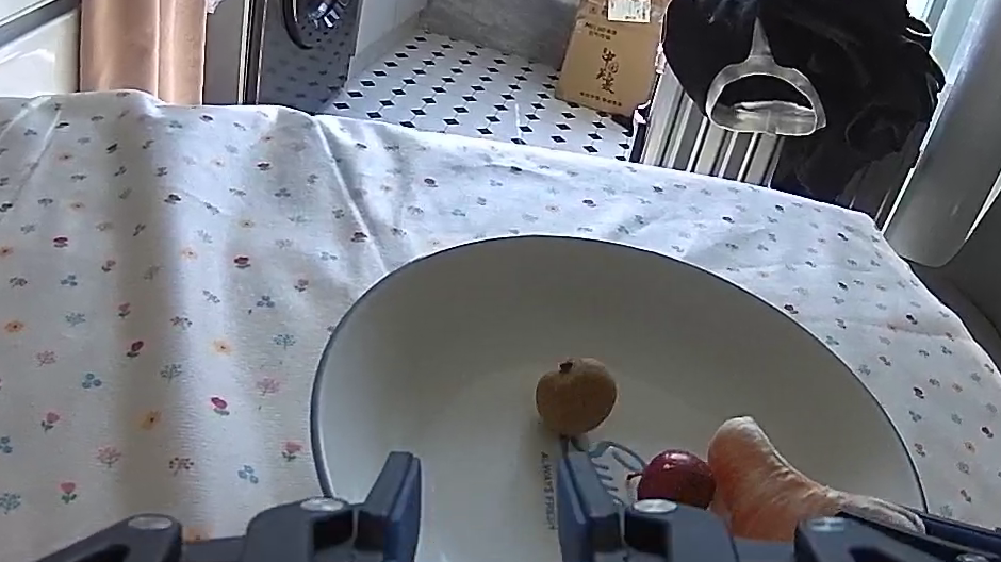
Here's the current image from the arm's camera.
Does dragging the red fruit at (683, 478) rightward take it away from the middle of the image? Yes.
If the red fruit at (683, 478) were slid sideways to the farther side edge of the photo, which edge would it reach, right or left? Left.
